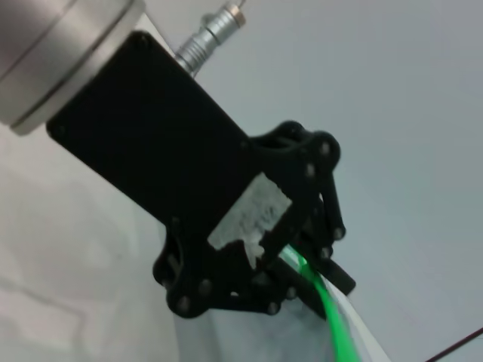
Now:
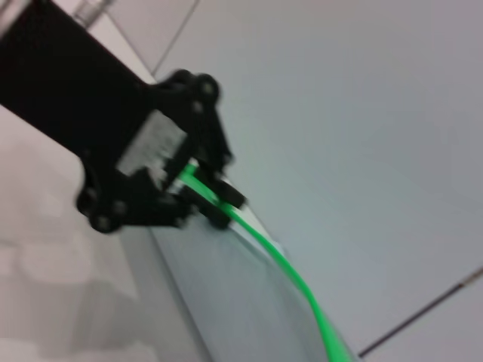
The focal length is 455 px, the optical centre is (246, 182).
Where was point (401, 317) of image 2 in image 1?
[450, 338]
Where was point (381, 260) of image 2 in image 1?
[430, 278]
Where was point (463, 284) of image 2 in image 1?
out of view
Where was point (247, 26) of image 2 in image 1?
[294, 32]
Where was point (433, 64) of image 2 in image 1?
out of view
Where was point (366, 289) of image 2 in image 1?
[412, 308]
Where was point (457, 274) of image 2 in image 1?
out of view
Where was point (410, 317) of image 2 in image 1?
[459, 340]
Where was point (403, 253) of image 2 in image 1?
[454, 272]
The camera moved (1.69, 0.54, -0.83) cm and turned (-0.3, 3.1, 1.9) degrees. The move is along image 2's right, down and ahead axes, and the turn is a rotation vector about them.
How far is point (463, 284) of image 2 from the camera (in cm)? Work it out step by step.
In image 1: out of view, so can't triangulate
Depth by eye ≈ 35.9 cm
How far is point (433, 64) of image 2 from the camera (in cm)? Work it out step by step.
In image 1: out of view, so can't triangulate
Depth by eye ≈ 36.5 cm
